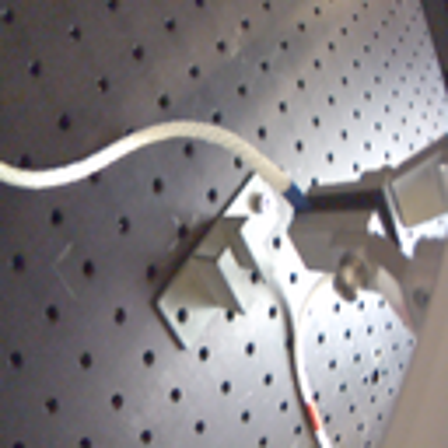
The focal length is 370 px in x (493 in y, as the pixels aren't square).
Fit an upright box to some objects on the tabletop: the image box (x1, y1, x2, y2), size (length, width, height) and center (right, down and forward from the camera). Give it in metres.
1. metal mounting bracket: [158, 178, 304, 346], [0.105, 0.059, 0.028], [0.014, 0.015, 0.209] m

